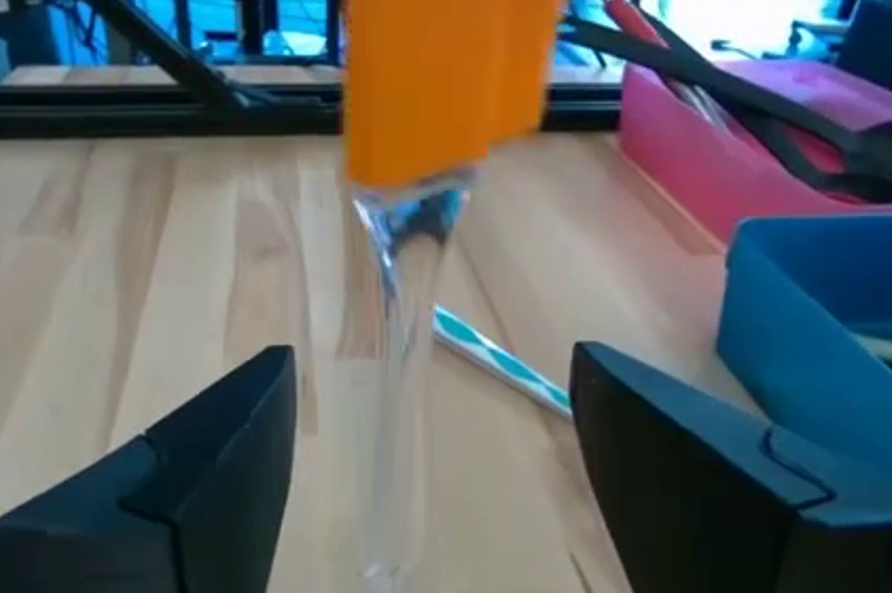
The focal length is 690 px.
Where is the thin teal-and-white stick at pixel [503, 356] left-right relative to the gripper fingers, and how far?
Right by 1.8 in.
How far in the gripper's pointing direction does the thin teal-and-white stick at pixel [503, 356] lie beyond the fingertips?
7.9 in.
